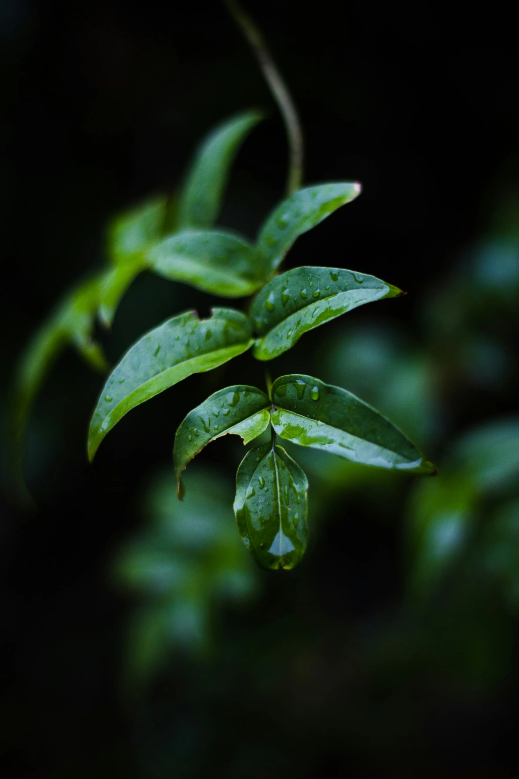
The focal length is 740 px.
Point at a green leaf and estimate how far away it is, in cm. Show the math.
Location: (167, 363)
Endpoints: (89, 428), (240, 312)
Apparent size = √((240 − 89)² + (428 − 312)²) = 190 px
True size ≈ 5.5 cm
Distance from the camera = focal length × true size / apparent size = 740 × 5.5 / 190 = 21.4 cm
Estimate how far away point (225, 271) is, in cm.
25.9
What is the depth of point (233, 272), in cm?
25.8
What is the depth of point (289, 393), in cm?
20.4
